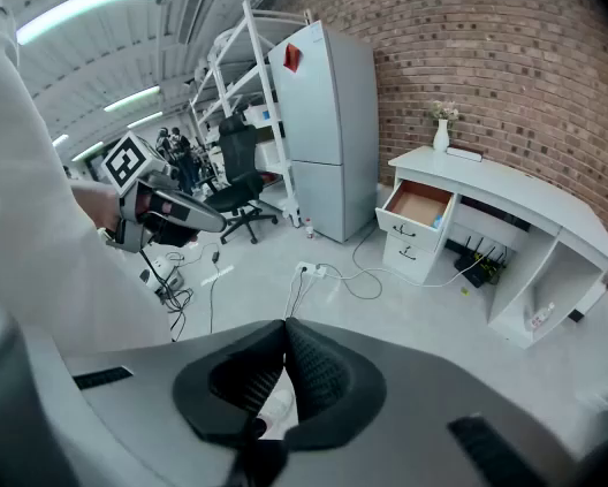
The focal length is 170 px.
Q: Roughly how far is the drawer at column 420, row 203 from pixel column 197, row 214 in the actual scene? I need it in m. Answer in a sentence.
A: I get 1.13 metres.
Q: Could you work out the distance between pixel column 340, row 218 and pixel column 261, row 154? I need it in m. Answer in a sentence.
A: I'd say 1.05 metres.
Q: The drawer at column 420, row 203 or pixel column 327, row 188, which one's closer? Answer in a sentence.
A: The drawer at column 420, row 203 is closer.
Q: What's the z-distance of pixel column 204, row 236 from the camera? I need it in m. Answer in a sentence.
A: I'd say 2.04 metres.
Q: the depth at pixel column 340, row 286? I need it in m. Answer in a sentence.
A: It's 1.26 metres away.
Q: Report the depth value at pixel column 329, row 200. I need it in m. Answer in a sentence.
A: I'd say 1.38 metres.
